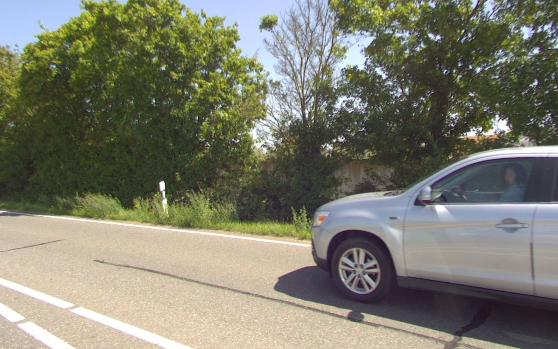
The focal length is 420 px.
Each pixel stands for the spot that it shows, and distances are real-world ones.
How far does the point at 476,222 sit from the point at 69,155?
1673 centimetres

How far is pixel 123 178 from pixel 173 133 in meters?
2.82

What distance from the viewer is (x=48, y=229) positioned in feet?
33.2

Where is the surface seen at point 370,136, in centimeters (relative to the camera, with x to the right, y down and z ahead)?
(222, -89, 1012)

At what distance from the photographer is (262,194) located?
1150 cm

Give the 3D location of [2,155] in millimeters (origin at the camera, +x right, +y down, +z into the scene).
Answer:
(-13135, -876, 20111)

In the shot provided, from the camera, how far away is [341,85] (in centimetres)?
1191

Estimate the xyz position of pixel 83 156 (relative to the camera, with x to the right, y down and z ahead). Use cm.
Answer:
(-756, -69, 1632)

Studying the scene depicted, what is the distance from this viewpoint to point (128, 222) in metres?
10.9

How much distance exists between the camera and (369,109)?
9900 millimetres

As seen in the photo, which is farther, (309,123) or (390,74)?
(309,123)

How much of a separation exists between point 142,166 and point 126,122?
197cm

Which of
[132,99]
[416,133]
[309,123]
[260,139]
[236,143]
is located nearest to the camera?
[416,133]

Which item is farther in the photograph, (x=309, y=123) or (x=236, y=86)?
(x=236, y=86)

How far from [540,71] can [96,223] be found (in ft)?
34.7

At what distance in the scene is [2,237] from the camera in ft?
29.9

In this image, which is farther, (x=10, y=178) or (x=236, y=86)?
(x=10, y=178)

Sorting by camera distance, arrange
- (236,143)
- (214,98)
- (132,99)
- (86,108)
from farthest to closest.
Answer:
(86,108) → (132,99) → (236,143) → (214,98)

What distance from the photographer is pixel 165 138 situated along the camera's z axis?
13515 mm

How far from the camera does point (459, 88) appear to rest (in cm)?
888

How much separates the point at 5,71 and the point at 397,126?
843 inches

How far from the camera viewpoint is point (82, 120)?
16.8 metres

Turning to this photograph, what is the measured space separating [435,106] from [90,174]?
40.6 ft
